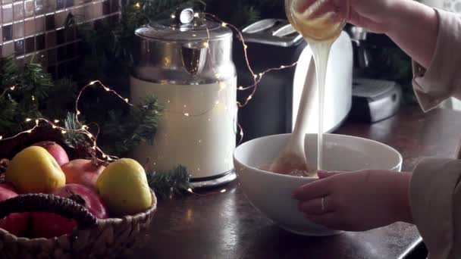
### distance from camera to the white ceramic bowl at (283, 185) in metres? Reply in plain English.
1.7 meters or so.

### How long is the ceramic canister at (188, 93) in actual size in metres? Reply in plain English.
Somewhere around 0.3 meters.

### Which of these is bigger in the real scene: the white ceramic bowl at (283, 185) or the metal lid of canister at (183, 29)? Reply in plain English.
The bigger one is the white ceramic bowl.

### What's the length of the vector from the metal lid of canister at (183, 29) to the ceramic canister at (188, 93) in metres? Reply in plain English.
Somewhere around 0.1 meters.

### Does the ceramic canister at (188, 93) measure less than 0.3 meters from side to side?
yes

